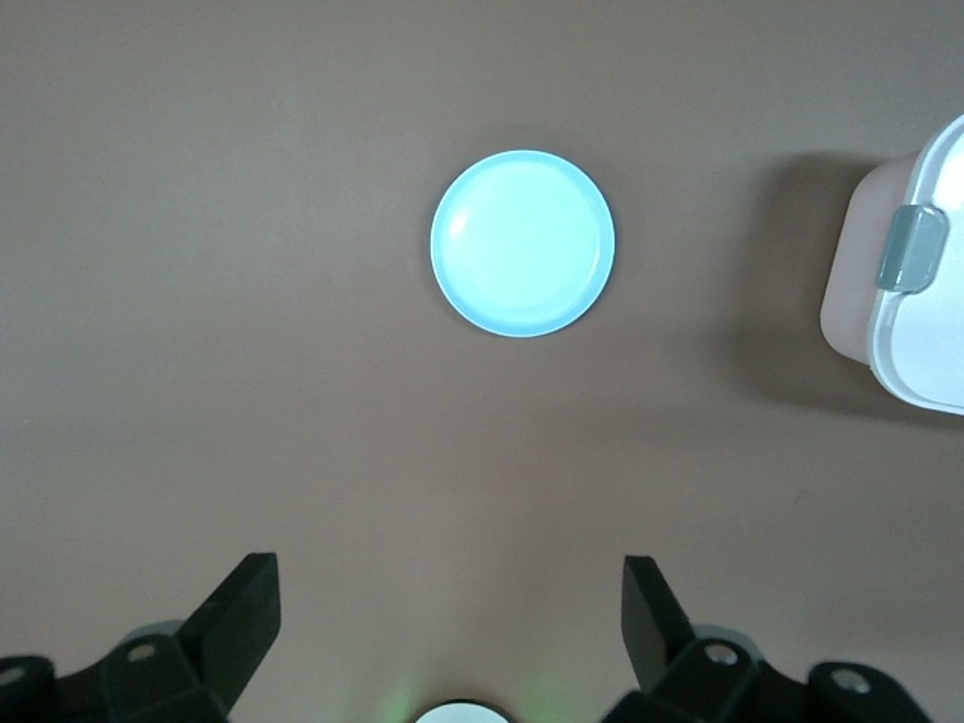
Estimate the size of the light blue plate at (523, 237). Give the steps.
Physical size: about 18.5 cm
Edges: (522, 151), (522, 336)
Apparent size = 336 - 151 = 185 px
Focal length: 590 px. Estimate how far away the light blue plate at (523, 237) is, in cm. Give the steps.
Depth = focal length * physical size / apparent size = 590 * 18.5 / 185 = 59.0 cm
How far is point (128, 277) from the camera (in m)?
0.633
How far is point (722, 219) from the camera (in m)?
0.596
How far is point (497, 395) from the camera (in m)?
0.640
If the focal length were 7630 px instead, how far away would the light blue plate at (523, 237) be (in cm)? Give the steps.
Depth = focal length * physical size / apparent size = 7630 * 18.5 / 185 = 763.0 cm
